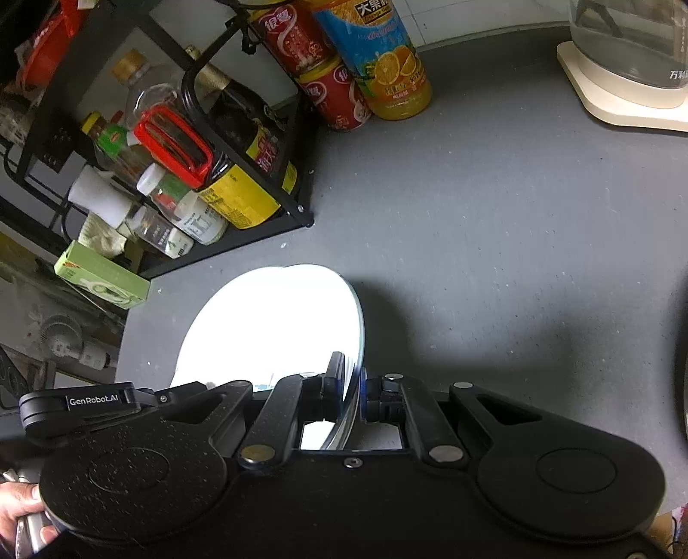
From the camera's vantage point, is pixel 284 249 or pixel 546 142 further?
pixel 284 249

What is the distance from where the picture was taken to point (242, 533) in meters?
0.035

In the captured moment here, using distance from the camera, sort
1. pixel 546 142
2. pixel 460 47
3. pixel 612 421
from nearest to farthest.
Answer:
pixel 612 421 < pixel 546 142 < pixel 460 47

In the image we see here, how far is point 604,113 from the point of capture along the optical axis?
19.5cm

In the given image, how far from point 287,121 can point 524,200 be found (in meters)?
0.293

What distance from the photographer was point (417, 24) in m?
0.287

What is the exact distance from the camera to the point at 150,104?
0.663ft

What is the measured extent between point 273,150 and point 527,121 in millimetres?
259

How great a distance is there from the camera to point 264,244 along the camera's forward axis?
351mm

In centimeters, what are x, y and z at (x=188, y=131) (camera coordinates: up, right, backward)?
(13.9, -15.0, -23.8)

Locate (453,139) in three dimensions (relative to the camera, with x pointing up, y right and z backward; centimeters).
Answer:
(14.5, 10.0, -28.7)

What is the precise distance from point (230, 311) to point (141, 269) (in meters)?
0.385

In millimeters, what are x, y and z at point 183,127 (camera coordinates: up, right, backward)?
(141, -153, -234)

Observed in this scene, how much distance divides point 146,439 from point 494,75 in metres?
0.432

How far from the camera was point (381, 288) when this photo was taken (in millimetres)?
260

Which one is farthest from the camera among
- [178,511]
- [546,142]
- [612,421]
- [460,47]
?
[460,47]

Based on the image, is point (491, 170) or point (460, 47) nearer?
point (491, 170)

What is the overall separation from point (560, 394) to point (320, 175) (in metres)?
0.322

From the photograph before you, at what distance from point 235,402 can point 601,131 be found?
0.348 m

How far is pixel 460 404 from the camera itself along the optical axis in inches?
3.06

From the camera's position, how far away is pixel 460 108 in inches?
11.83

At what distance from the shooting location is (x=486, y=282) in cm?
21.9

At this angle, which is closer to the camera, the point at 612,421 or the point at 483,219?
the point at 612,421
